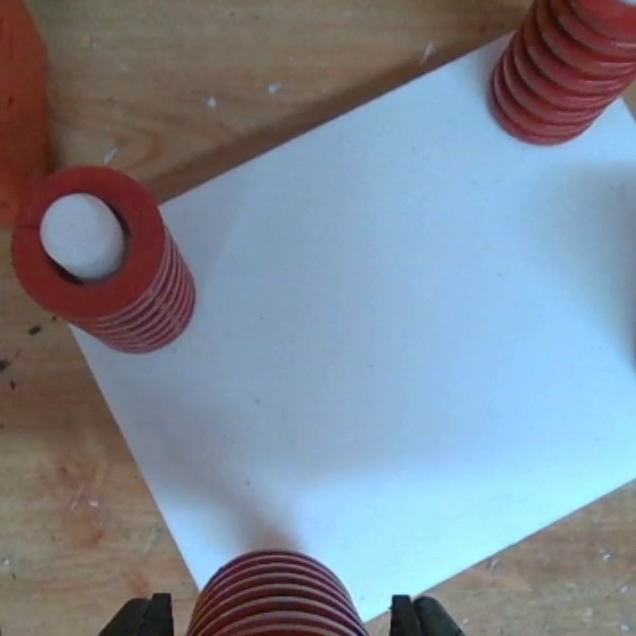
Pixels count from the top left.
What's the minimum gripper opening that fits around the white peg at (81, 233)?
16 millimeters
Find the depth of the white peg at (81, 233).
124 millimeters
